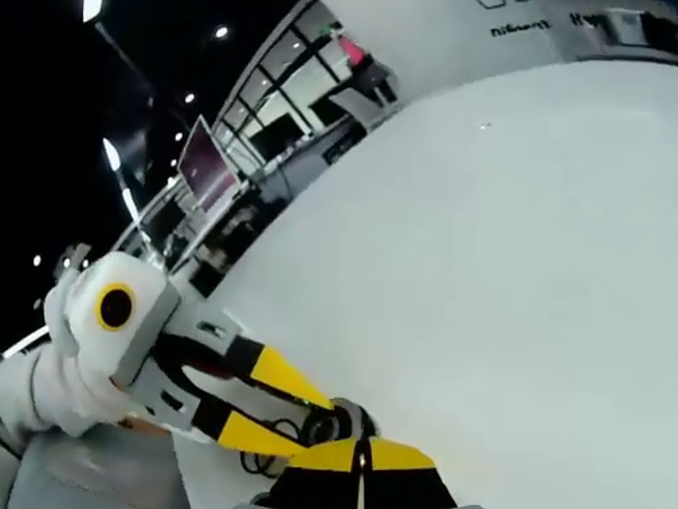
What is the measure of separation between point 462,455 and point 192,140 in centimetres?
88.7

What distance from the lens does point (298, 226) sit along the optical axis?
507 mm

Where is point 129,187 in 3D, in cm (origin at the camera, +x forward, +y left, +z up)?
(382.2, 359.2, 130.9)

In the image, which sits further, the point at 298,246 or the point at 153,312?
the point at 298,246

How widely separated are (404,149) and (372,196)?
16.5cm

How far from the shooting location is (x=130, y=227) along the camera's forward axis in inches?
163.22

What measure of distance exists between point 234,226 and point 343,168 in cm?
308.9

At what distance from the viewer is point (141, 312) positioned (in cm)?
13.8

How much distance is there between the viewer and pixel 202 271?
3.487 metres

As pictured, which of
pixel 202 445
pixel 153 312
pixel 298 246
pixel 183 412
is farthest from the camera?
pixel 298 246

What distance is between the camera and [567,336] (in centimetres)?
9.7

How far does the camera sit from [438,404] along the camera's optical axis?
0.116 meters

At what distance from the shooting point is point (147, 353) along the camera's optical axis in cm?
14.7

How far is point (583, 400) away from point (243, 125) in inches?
201.97

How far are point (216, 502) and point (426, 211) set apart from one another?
31.8 centimetres

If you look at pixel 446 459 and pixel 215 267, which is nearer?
pixel 446 459

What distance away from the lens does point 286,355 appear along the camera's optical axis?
8.99 inches

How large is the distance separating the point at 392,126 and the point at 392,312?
722 mm

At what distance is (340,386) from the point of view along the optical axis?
165 millimetres

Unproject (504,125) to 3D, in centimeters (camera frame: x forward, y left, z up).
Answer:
(32.8, -22.8, 19.6)

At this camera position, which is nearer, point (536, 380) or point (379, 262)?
point (536, 380)

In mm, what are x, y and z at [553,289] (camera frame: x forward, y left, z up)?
(120, -115, -14)

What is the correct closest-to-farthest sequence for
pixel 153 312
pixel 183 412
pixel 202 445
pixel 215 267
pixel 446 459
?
pixel 446 459 → pixel 183 412 → pixel 153 312 → pixel 202 445 → pixel 215 267
